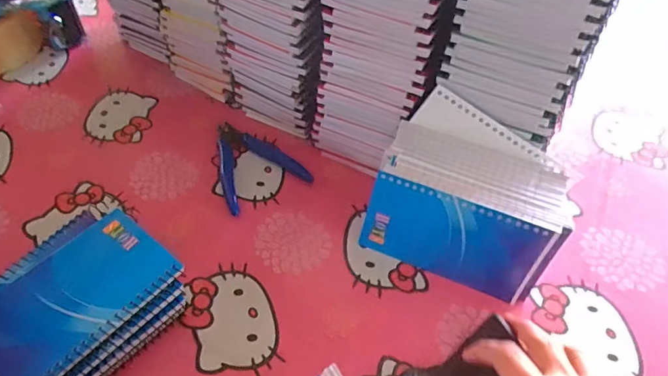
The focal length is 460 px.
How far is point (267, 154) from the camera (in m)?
0.465
